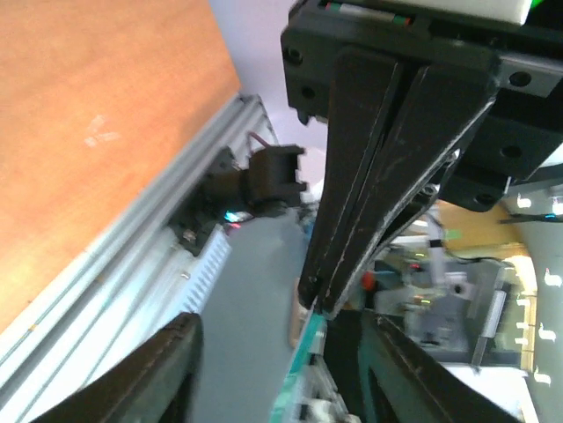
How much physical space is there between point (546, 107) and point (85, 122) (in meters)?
0.358

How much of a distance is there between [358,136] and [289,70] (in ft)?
0.157

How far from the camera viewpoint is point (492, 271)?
0.635 m

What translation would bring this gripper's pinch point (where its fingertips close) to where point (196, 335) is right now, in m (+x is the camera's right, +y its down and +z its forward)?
(-0.022, -0.001, -0.006)

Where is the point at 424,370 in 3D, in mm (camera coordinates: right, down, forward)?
(27, 30, 64)

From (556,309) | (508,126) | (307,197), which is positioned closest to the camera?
(508,126)

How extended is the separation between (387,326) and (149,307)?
0.343 m

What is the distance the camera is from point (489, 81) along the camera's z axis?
92mm

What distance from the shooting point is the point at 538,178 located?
1.184 ft

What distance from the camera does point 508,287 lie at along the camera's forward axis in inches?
21.91

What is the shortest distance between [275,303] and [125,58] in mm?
479

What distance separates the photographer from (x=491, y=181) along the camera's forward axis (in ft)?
0.448

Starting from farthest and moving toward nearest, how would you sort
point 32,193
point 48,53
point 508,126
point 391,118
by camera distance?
point 48,53 > point 32,193 > point 508,126 > point 391,118

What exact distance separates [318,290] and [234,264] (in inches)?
17.88

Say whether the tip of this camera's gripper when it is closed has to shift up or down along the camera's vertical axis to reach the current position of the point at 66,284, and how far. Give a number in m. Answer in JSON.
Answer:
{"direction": "down", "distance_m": 0.031}

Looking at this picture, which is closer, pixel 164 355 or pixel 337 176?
pixel 164 355

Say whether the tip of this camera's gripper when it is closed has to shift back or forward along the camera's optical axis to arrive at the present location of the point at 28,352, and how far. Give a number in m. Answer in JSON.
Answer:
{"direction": "forward", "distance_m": 0.166}

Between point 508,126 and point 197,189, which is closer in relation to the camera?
point 508,126

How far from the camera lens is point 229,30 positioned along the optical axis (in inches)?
25.12

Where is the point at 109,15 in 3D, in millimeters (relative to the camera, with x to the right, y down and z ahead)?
(-188, -215, 379)

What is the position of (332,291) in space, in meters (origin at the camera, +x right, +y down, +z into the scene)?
(0.016, 0.024, 0.099)

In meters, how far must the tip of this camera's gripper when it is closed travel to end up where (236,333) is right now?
0.458

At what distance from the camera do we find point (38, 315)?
27.0cm

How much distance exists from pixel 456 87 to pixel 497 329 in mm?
609

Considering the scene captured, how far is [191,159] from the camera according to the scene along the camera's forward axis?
488mm

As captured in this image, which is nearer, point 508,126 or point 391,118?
point 391,118

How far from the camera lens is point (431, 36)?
0.105 m
